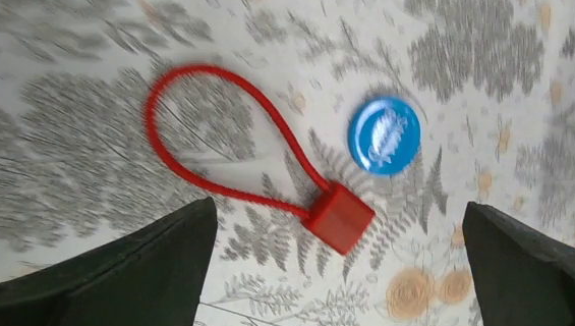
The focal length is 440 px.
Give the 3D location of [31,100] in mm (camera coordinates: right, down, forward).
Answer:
(-115, -29, 215)

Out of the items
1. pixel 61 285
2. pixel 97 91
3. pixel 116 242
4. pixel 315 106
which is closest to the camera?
pixel 61 285

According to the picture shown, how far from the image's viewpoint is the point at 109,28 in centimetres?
21.8

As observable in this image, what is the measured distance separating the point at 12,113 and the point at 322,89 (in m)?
0.151

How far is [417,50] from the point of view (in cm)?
27.1

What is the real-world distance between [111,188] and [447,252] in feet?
0.731

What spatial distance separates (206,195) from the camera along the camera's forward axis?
0.245m

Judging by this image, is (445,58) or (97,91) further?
(445,58)

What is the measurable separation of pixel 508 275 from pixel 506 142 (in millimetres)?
232

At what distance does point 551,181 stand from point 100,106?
1.060ft

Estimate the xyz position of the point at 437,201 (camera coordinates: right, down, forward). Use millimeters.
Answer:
(105, 27, 296)

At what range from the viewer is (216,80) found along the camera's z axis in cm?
23.7

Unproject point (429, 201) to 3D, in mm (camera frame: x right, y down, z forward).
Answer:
(99, 27, 294)

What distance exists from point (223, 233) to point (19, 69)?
124 mm

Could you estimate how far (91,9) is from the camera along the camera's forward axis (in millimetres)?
215

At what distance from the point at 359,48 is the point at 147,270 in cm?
19.5

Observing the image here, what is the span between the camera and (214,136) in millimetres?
242

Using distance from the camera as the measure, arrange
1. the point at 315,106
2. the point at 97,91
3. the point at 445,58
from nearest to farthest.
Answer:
1. the point at 97,91
2. the point at 315,106
3. the point at 445,58

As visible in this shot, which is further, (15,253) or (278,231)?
(278,231)

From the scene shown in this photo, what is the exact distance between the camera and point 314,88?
0.254 m

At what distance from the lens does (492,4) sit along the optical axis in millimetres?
283

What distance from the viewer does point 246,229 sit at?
0.257 meters

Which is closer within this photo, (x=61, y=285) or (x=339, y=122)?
(x=61, y=285)
